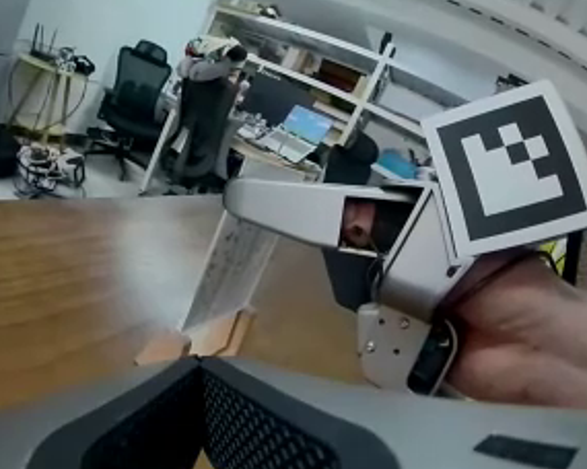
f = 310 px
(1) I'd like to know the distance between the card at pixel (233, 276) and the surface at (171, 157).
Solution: 5.8 ft
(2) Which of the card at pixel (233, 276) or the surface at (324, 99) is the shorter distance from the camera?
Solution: The card at pixel (233, 276)
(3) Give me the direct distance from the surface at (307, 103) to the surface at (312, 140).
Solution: 1.7 ft
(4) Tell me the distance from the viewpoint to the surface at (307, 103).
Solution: 8.2 ft
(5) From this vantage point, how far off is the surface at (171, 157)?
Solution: 5.9 ft
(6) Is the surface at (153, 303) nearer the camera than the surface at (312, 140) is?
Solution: Yes
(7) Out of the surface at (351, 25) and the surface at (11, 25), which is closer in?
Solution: The surface at (11, 25)
